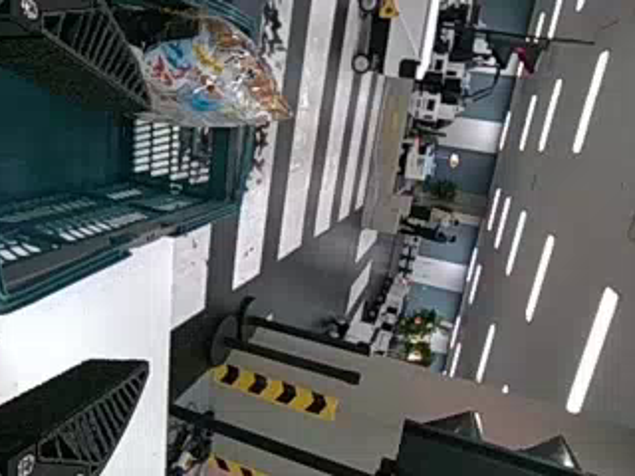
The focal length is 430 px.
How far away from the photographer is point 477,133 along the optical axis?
14078mm

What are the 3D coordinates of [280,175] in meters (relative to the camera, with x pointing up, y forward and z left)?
(0.445, 3.060, 0.262)

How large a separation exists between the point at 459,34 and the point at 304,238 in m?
7.18

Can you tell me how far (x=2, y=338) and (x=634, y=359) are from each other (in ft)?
12.58

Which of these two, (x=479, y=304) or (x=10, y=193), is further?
(x=479, y=304)

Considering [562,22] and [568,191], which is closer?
[568,191]

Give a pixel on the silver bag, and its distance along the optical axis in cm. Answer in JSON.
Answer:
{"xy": [211, 70], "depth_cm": 32.6}

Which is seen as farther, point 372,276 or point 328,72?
point 372,276

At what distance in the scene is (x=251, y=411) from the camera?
8.778 feet

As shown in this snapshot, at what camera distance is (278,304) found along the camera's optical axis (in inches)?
145.82

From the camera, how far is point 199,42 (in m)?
0.30

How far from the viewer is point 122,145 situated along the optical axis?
499mm

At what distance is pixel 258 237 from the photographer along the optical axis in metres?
2.95

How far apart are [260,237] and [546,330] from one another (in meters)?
4.07

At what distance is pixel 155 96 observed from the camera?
350mm

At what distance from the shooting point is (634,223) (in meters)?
3.56

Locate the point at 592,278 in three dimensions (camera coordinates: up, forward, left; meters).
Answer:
(-0.397, 4.207, -2.679)

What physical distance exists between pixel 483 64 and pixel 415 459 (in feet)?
36.28
